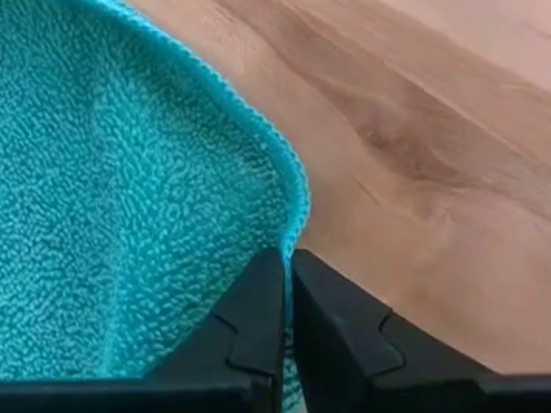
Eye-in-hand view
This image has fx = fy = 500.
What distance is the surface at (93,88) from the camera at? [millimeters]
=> about 124 mm
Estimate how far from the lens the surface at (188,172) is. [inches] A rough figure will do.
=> about 5 in
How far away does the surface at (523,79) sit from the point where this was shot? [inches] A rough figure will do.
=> about 4 in
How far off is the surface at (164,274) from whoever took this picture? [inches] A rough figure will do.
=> about 5 in
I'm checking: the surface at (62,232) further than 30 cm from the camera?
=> no
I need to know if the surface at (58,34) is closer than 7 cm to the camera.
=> no
